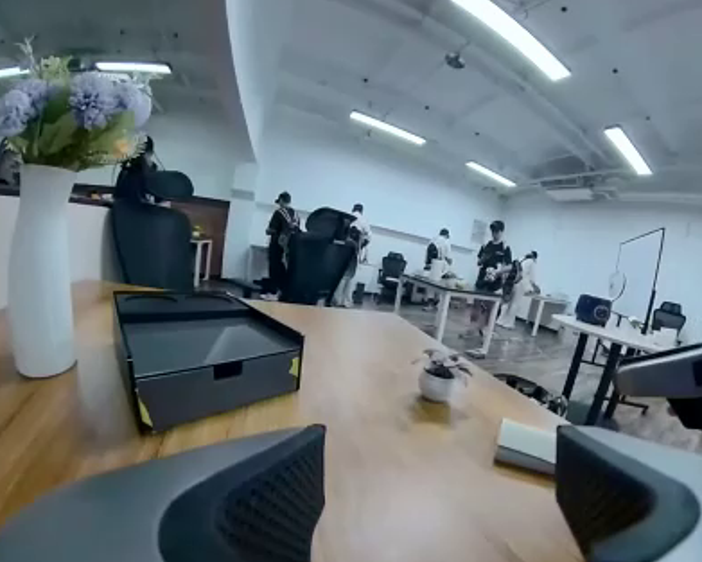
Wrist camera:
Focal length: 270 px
range offset point column 566, row 105 behind point column 544, row 487: 2.44 meters
depth of point column 225, row 340: 0.35 meters
point column 363, row 259 camera range: 4.79 meters
